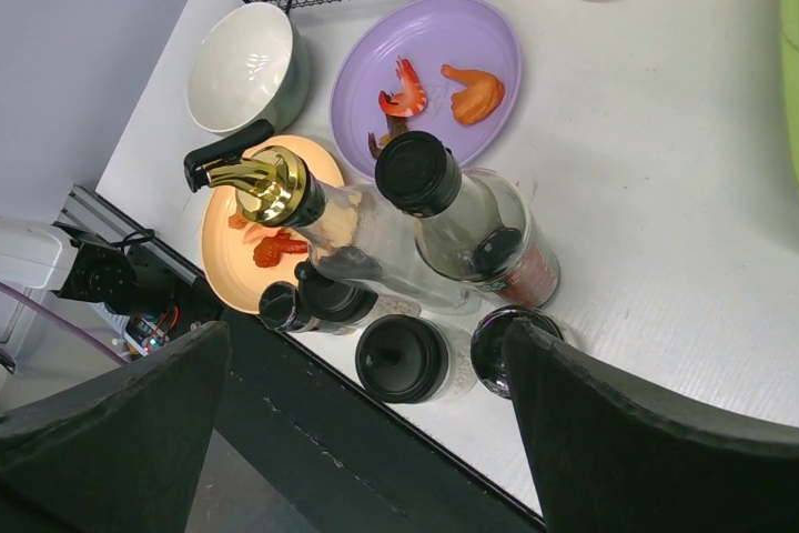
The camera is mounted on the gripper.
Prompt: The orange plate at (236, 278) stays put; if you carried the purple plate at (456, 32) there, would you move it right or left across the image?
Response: left

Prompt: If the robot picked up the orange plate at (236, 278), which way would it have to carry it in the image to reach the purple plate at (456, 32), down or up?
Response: up

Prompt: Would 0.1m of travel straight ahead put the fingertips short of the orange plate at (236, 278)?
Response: yep

